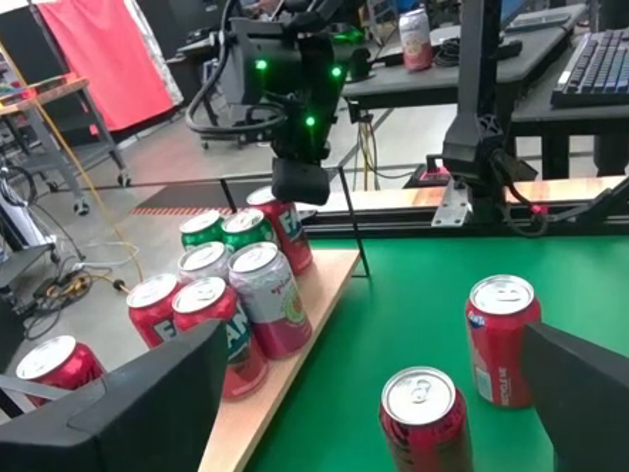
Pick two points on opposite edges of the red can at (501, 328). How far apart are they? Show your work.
Physical size ≈ 12.7 cm
Opposite edges: (493, 403), (508, 275)
Size in the image = √((508 − 493)² + (403 − 275)²) = 129 px
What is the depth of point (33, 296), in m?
2.817
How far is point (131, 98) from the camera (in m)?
5.200
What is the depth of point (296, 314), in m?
0.509
